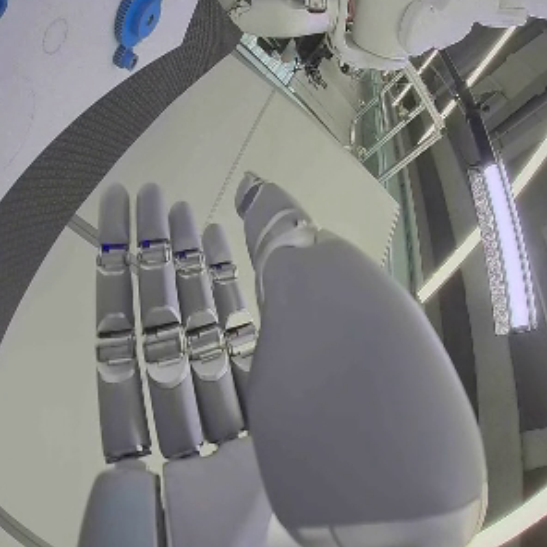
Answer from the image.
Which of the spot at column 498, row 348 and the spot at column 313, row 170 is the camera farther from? The spot at column 498, row 348, it's more distant.
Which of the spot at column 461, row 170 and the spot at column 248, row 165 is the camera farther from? The spot at column 461, row 170, it's more distant.
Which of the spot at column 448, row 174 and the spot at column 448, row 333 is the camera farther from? The spot at column 448, row 174, it's more distant.
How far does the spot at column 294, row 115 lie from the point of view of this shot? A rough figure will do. Depth: 1.3 m.
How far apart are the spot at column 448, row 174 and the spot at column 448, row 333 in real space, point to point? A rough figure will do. About 1.6 m.
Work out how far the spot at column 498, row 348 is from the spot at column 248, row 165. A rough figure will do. It comes to 2.4 m.
